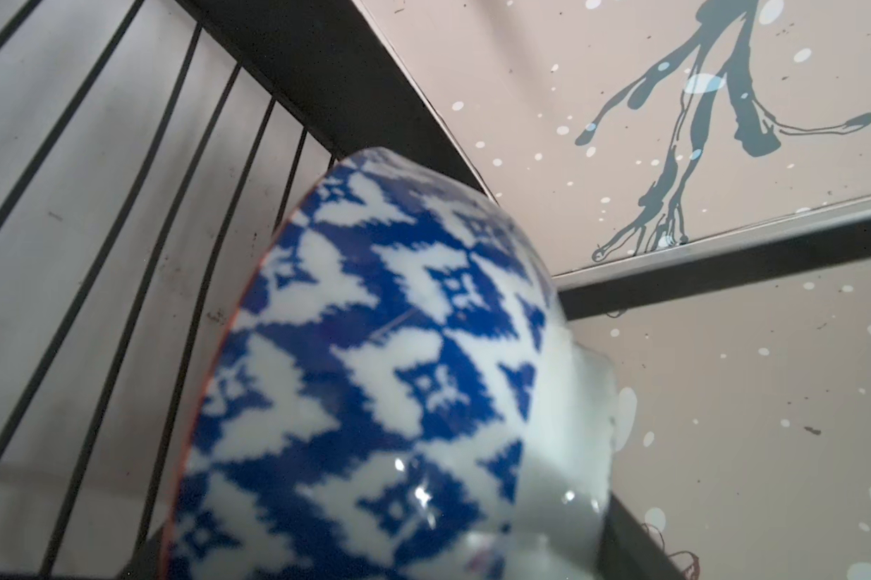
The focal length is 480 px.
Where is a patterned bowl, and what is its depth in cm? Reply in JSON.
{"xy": [397, 480], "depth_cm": 6.3}
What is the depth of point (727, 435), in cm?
44.8
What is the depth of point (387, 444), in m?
0.064
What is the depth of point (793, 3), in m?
0.354
